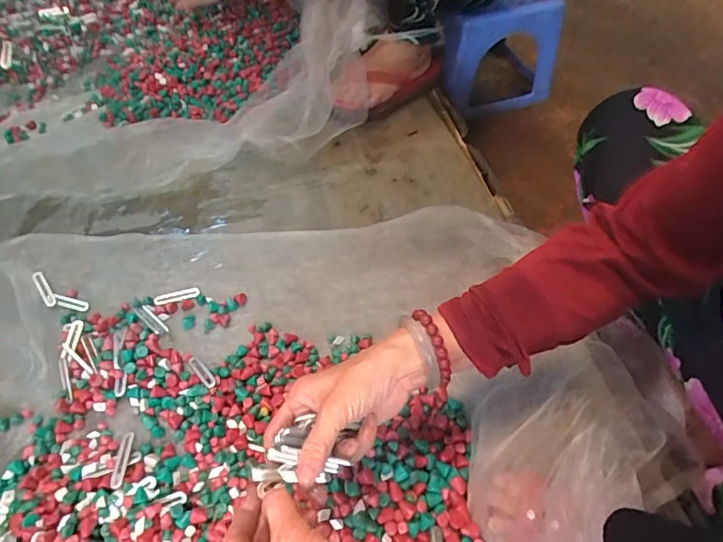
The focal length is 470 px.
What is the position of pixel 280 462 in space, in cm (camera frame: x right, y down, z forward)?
(-5.9, 13.9, 34.4)

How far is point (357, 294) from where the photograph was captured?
1.988ft

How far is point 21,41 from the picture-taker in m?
0.875

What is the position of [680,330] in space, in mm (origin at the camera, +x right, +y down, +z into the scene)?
(323, 60, 483)

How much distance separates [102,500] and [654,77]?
1468 millimetres

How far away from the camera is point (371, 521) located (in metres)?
0.426

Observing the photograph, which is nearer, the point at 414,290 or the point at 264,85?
the point at 414,290

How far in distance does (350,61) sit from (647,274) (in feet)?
1.957

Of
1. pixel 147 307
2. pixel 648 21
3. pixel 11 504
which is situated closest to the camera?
pixel 11 504

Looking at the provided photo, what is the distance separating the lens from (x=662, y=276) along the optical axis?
1.128ft

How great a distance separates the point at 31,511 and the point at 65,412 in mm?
106

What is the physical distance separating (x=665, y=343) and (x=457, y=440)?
24.1cm

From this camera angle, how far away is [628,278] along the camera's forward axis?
0.361 m

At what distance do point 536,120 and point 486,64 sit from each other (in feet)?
0.584

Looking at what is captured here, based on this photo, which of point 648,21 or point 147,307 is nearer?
point 147,307

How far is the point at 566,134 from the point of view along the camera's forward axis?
104.3cm

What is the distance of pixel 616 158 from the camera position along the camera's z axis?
518mm

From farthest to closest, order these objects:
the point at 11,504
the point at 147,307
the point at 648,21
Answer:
the point at 648,21, the point at 147,307, the point at 11,504

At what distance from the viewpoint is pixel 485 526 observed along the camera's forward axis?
440 millimetres

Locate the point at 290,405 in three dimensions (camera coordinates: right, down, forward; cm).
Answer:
(-5.5, 10.4, 36.8)

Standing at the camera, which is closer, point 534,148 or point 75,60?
point 75,60

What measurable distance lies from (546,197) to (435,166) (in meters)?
0.283

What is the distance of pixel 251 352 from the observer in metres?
0.568
